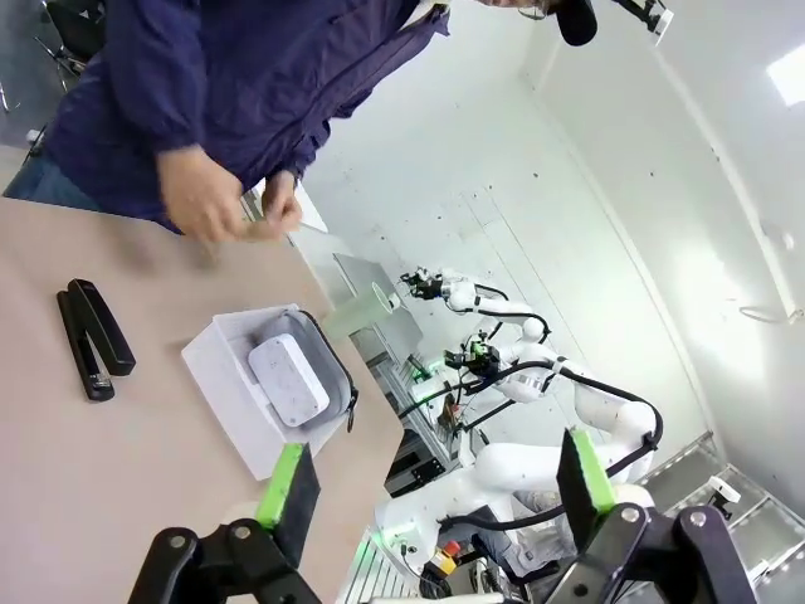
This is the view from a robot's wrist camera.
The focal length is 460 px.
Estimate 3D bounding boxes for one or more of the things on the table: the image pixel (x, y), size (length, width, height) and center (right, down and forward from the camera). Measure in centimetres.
1. black stapler: [86, 315], [11.9, 1.8, 5.9], [-29.5, 3.0, 36.1] cm

